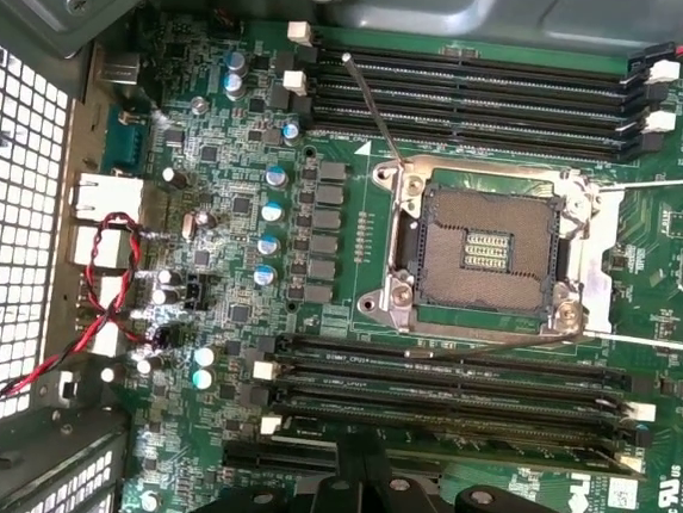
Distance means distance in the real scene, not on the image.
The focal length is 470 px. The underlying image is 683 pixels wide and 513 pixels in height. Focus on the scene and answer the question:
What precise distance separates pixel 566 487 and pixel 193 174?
0.207 m

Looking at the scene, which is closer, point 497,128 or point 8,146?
point 8,146

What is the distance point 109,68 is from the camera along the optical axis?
0.589 feet

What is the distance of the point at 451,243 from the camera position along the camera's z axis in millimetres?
201

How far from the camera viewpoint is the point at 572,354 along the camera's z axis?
0.200 meters

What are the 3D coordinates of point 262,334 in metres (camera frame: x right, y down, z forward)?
(-0.034, 0.033, 0.198)

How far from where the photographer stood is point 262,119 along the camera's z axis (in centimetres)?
20.5

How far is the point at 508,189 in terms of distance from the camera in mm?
205

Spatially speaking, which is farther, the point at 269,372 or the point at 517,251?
the point at 517,251

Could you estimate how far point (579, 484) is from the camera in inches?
7.70

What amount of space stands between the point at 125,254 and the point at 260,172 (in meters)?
0.065

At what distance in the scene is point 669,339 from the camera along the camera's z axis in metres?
0.202

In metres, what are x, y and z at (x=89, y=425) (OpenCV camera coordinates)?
(-0.099, 0.066, 0.177)

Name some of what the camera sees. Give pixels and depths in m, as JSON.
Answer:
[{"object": "white perforated metal grille", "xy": [4, 198], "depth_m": 0.136}, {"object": "green motherboard", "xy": [230, 221], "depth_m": 0.201}]

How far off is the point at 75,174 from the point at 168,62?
70 millimetres

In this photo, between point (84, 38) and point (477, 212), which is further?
point (477, 212)

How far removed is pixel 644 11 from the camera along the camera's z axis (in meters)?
0.183

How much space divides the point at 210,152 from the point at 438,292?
115mm
